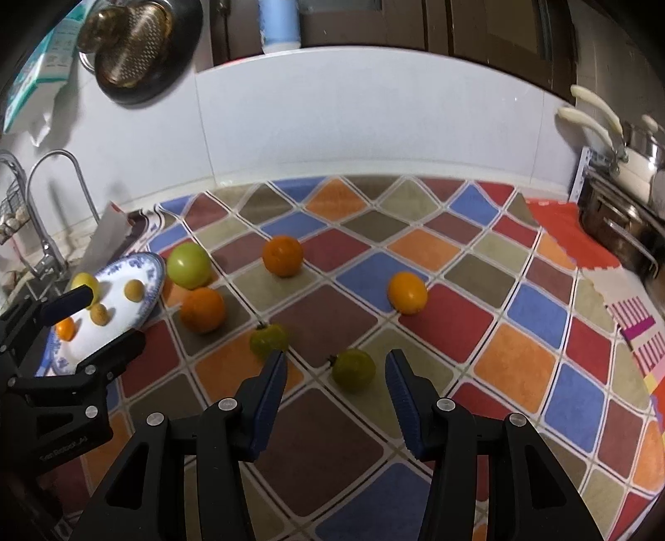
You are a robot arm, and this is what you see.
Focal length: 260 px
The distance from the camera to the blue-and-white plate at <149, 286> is 24 centimetres.
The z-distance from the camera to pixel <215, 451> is 5 centimetres.
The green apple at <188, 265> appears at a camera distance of 23 centimetres.
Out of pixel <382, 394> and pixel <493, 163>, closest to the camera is pixel <382, 394>.
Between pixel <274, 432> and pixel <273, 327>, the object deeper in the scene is pixel <273, 327>.
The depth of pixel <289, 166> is 37 centimetres.
